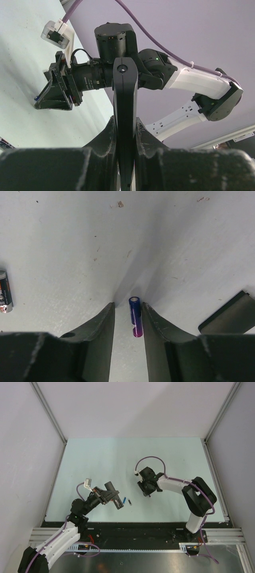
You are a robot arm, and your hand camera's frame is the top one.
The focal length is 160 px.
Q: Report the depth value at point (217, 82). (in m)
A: 0.375 m.
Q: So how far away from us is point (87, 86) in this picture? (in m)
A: 0.314 m.
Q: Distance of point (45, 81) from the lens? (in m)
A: 0.406 m.
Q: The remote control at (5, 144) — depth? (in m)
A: 0.244 m.
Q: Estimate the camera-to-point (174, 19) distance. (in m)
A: 0.735 m.
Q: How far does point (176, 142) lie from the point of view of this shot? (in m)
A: 0.846 m.
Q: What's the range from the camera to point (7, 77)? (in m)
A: 0.303 m.
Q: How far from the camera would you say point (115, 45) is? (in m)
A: 0.264 m.
